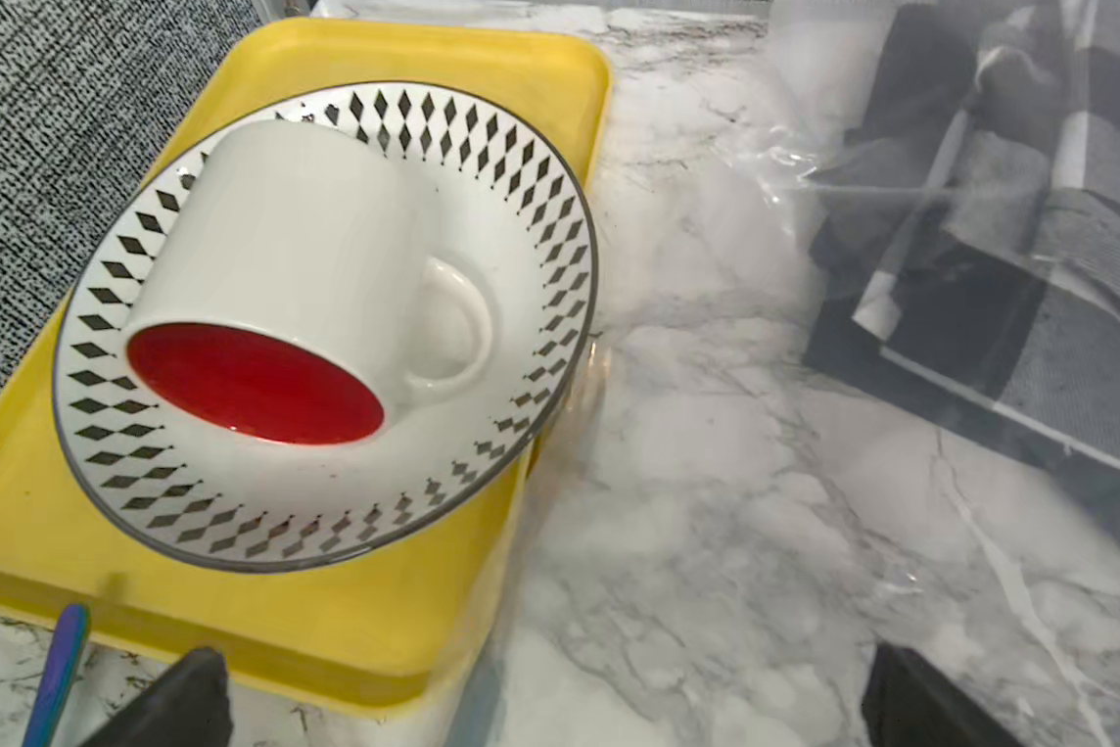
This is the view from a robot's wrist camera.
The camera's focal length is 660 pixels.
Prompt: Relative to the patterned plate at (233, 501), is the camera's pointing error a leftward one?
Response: no

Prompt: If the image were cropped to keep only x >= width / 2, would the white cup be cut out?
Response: yes

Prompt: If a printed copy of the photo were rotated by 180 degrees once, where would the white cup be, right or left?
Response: right

